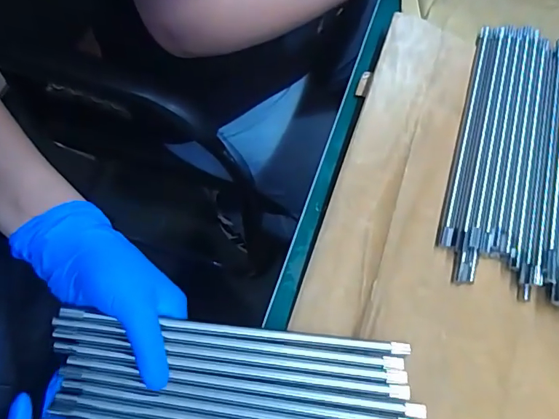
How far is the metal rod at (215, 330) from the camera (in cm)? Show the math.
Opposite edges: (60, 315), (410, 350)
Real size: about 23.8 cm
Size in the image = sqrt((410 - 60)^2 + (350 - 315)^2) = 352 px
Focal length: about 470 px
Depth = focal length * real size / size in the image = 470 * 23.8 / 352 = 31.8 cm
